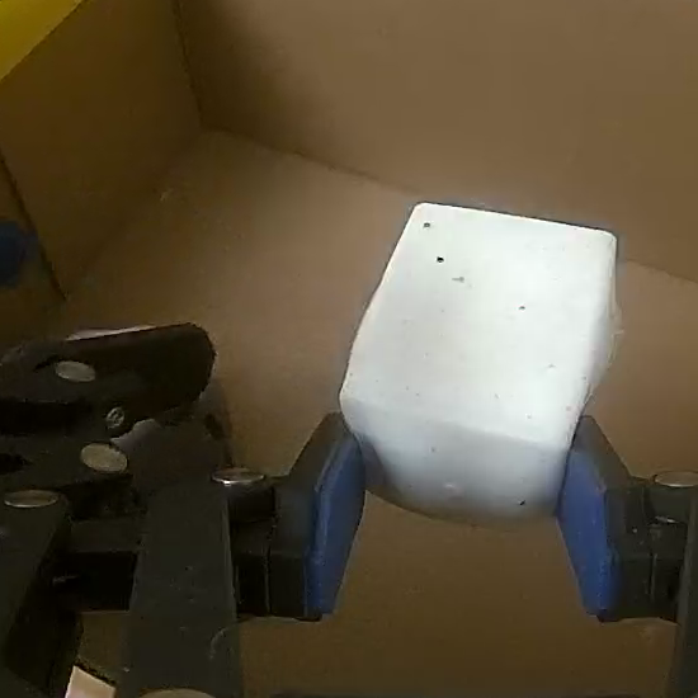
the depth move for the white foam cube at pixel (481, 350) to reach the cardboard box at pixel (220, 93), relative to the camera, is farther
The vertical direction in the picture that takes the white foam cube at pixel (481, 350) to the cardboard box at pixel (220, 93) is up.
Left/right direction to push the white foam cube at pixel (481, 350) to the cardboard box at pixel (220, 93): left.
